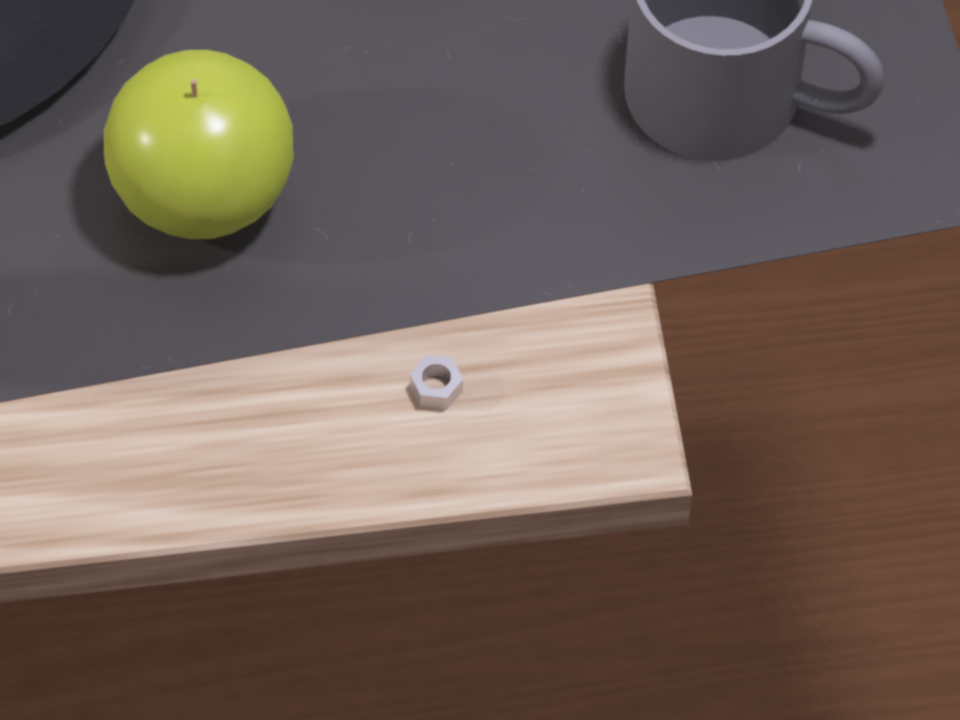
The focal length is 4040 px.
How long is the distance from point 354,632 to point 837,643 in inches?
12.38

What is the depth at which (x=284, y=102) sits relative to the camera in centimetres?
175.6

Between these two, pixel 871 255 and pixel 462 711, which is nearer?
pixel 462 711

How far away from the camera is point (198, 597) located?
2.638m

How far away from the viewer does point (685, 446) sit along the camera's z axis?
270.1 centimetres

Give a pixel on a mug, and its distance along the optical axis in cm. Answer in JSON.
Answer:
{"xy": [732, 84], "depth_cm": 169.4}

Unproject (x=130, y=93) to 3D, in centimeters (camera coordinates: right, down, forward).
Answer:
(-14.5, -11.1, 168.0)

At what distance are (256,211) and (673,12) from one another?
0.706 ft

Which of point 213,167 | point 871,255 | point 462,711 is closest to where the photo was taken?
point 213,167

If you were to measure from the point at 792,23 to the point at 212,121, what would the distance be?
0.245m

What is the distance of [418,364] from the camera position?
1.678m

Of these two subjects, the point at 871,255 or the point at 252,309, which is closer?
the point at 252,309

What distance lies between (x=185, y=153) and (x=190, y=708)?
988 mm

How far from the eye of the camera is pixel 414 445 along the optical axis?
65.77 inches

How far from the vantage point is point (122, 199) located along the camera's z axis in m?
1.691

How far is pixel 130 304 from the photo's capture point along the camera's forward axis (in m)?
1.702

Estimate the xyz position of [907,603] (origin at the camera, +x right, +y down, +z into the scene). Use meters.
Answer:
(0.280, 0.159, 2.643)

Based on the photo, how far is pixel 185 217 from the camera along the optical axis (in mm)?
1675
